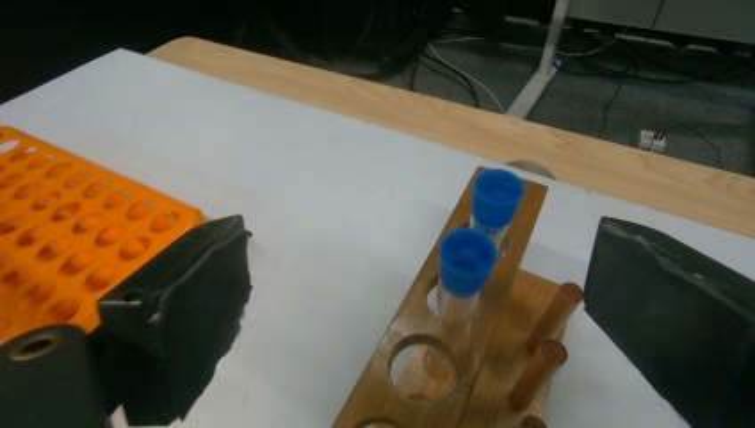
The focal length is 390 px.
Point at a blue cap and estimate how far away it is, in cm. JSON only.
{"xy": [467, 246], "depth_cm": 11.5}
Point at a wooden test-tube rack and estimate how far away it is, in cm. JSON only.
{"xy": [454, 396], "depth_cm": 12.3}
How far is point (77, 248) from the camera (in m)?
0.223
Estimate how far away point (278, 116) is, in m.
0.388
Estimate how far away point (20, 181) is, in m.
0.269
